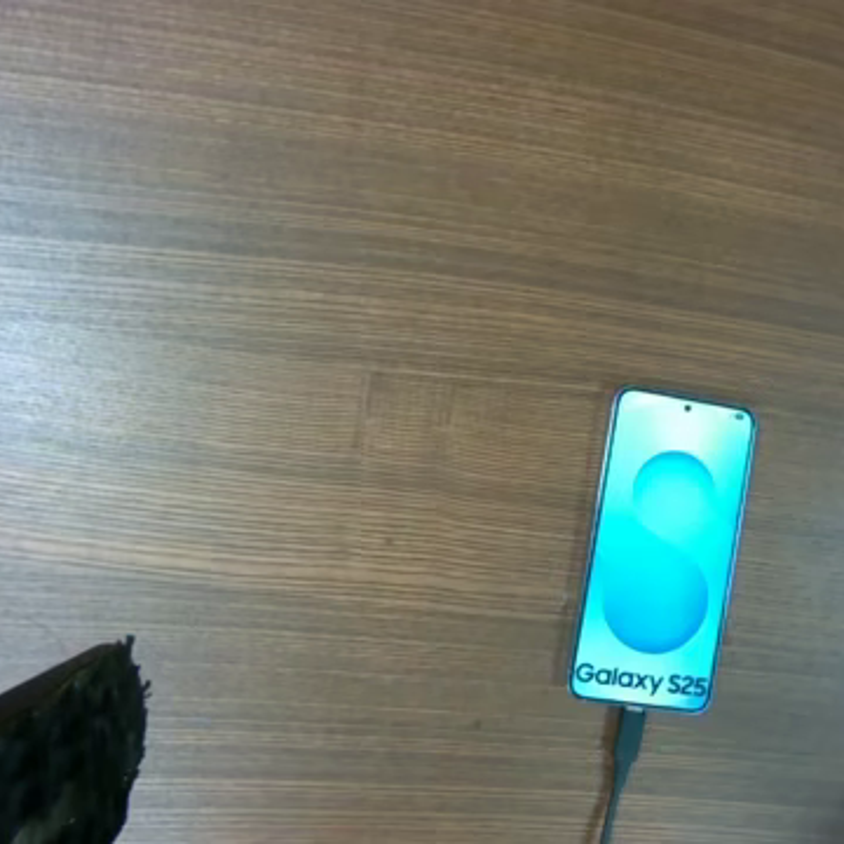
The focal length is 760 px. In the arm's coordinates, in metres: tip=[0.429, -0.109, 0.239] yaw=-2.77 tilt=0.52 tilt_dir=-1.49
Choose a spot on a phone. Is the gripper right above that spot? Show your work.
Phone: pixel (681, 444)
Going straight down, the gripper lands at: (419, 518)
Error right in the picture: about 0.121 m
Error up in the picture: about 0.035 m
Picture right, in the arm's axes = (cos(yaw), sin(yaw)) = (cos(-2.77), sin(-2.77)) = (-0.932, -0.363)
Picture up, in the arm's axes = (-sin(yaw), cos(yaw)) = (0.363, -0.932)
Move = error right * picture right + error up * picture up = 0.121 * (-0.932, -0.363) + 0.035 * (0.363, -0.932) = (-0.100, -0.077) m
Goal = tip + move = (0.429, -0.109) + (-0.100, -0.077) = (0.329, -0.186) m
Length of the move = sqrt((-0.100)^2 + (-0.077)^2) = 0.126 m
Lined up (within 0.02 m)? 0.126 >= 0.02, so no
